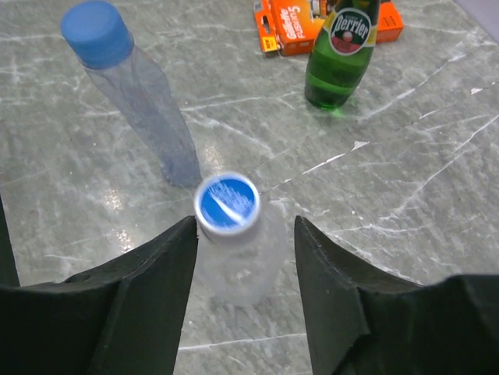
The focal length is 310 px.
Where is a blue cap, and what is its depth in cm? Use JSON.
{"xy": [94, 30], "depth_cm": 16.1}
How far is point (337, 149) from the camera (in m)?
0.386
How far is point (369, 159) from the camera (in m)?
0.382
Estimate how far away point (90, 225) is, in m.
0.344
